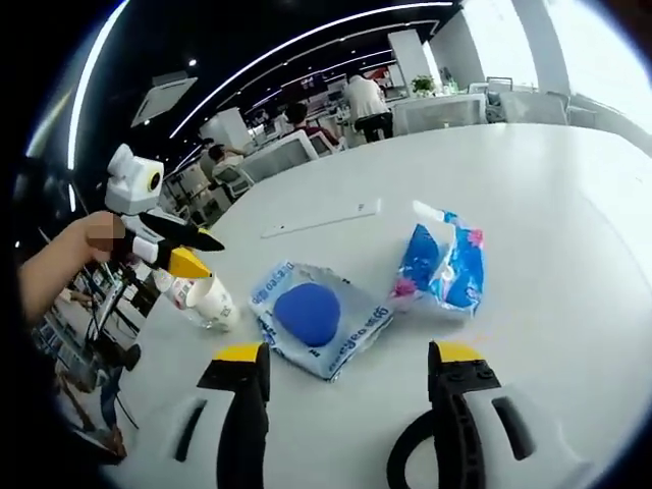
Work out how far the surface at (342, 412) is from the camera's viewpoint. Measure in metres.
0.170m.
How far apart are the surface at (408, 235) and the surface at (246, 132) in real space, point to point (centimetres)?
488.1cm.
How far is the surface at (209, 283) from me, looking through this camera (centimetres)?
29.7cm.
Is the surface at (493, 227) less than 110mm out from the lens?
No.
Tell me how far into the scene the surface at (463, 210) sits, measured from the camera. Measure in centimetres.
32.8cm.
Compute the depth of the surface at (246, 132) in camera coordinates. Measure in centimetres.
388.0cm.
